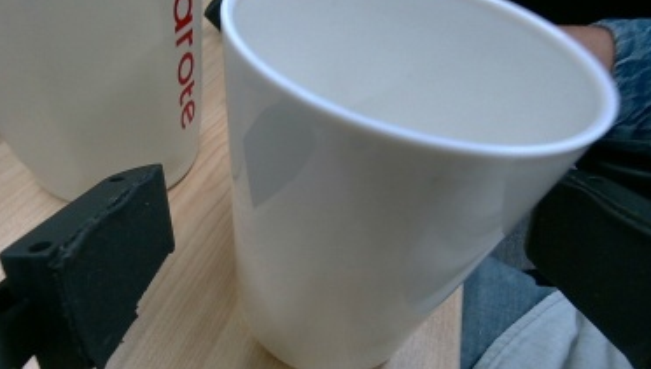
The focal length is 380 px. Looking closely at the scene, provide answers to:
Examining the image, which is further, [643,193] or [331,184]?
[643,193]

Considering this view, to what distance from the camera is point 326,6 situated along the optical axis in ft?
0.32

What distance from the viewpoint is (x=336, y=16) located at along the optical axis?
0.330 ft

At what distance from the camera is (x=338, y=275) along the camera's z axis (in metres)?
0.08

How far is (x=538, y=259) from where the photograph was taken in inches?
3.36

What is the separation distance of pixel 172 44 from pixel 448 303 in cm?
14.0

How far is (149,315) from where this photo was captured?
12.9 cm

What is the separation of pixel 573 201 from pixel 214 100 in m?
0.19

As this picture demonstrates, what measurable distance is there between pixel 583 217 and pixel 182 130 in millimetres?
137

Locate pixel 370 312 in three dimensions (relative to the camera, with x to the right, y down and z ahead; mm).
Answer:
(10, 30, 89)

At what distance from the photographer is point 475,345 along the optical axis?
0.22 m

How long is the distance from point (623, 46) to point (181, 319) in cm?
29.1

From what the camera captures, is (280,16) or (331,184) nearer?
(331,184)

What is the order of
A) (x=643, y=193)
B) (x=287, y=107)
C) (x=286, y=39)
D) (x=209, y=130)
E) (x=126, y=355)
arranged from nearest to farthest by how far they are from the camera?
(x=287, y=107) → (x=286, y=39) → (x=126, y=355) → (x=209, y=130) → (x=643, y=193)

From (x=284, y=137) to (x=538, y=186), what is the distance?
0.04 meters

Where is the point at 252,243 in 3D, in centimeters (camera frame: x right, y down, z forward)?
(-1.8, 1.4, 9.2)

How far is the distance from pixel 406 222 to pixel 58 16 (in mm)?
104

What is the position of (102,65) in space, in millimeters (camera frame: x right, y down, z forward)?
(-67, -36, 113)

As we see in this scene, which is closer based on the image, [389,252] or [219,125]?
[389,252]

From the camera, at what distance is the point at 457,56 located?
10.2cm

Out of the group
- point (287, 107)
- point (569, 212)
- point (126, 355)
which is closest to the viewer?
point (287, 107)

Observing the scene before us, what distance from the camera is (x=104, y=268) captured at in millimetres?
66

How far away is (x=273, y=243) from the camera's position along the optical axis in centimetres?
8.4
